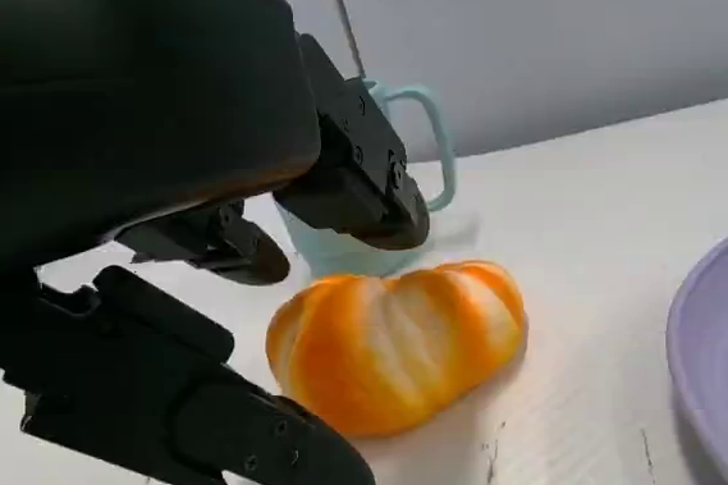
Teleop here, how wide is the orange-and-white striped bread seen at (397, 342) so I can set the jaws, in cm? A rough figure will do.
6 cm
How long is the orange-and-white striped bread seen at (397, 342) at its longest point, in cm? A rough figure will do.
I'd guess 10 cm.
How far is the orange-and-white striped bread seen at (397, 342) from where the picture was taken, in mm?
That's 176 mm.
